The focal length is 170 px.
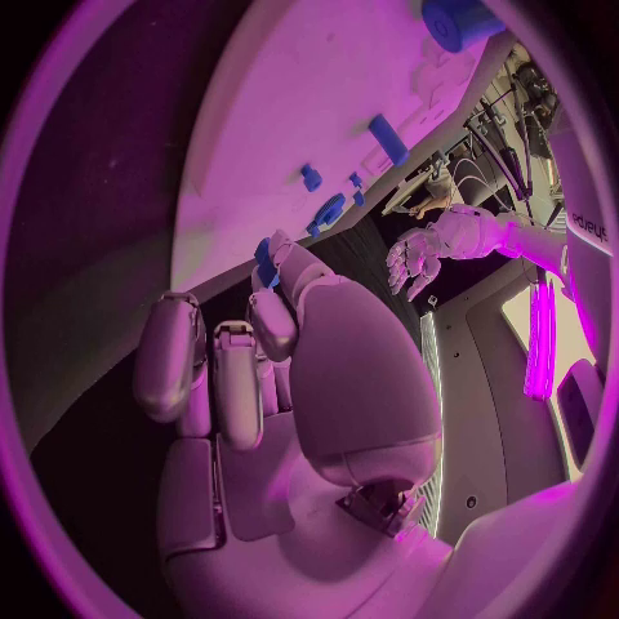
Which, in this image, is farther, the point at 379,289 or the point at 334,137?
the point at 379,289

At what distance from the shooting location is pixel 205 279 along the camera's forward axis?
0.181m

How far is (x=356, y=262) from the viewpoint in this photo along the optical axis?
157.6cm

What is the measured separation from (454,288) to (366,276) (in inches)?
78.21

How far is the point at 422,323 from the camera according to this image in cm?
257.3

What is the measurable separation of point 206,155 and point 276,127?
0.110 feet

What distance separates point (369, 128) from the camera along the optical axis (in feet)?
0.344

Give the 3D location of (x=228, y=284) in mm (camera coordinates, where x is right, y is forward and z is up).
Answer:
(-124, 270, 33)

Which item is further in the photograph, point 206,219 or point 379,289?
point 379,289

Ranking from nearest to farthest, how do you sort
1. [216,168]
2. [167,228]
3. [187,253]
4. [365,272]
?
[216,168]
[167,228]
[187,253]
[365,272]

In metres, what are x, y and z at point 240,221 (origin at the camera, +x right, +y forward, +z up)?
(-0.055, 0.137, 0.061)

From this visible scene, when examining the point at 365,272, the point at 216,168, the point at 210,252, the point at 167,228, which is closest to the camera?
the point at 216,168

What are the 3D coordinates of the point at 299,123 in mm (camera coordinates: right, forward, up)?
(-2, 70, 77)

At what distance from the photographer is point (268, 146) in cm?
7.3

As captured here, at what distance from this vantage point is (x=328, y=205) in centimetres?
25.0

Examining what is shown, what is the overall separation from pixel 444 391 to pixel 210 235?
2.248 m

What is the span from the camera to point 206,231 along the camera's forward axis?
113mm

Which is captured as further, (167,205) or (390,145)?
(390,145)

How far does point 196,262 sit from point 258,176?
0.089 m

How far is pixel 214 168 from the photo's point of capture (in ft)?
0.202

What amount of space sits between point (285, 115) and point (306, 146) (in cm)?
3.3

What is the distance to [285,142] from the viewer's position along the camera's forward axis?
77 millimetres

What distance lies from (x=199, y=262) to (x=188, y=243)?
0.116ft
